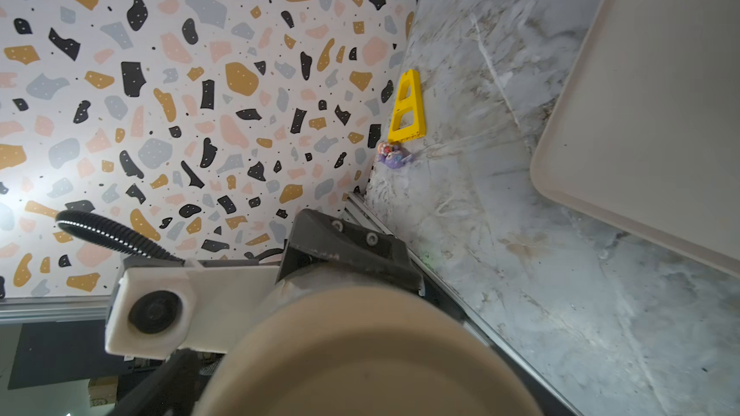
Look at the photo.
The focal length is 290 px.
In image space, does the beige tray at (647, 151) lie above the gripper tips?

Yep

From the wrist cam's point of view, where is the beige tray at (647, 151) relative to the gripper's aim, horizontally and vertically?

Right 26.2 cm and up 1.0 cm

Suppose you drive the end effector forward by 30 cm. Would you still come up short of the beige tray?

Nope

